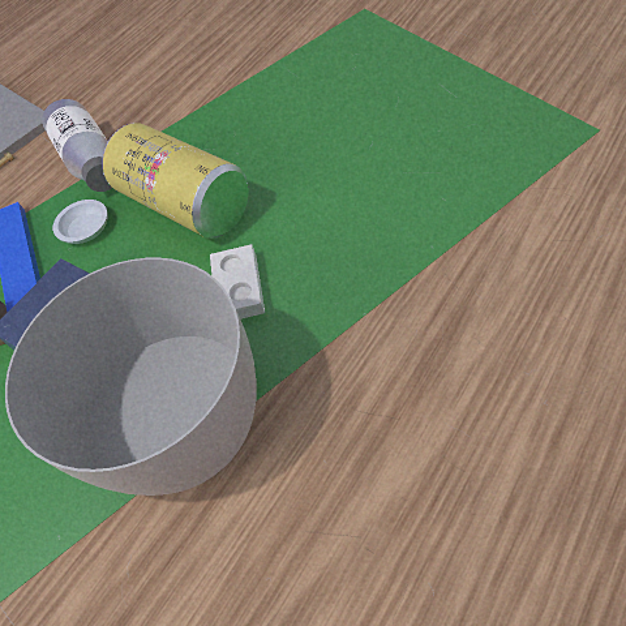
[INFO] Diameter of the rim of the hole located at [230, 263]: 1.8 cm
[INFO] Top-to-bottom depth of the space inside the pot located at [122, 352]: 8.4 cm
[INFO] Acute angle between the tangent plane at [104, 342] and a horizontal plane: 79 degrees
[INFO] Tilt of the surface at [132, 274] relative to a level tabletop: 89 degrees
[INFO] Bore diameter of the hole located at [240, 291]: 1.8 cm
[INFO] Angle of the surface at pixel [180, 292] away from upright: 5 degrees
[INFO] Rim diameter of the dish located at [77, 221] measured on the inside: 4.2 cm
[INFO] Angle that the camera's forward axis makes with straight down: 34 degrees
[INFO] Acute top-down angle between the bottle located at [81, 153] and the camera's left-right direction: 58 degrees
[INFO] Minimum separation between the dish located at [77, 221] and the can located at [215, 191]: 1.8 cm
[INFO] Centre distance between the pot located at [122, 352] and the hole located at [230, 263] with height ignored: 12.8 cm
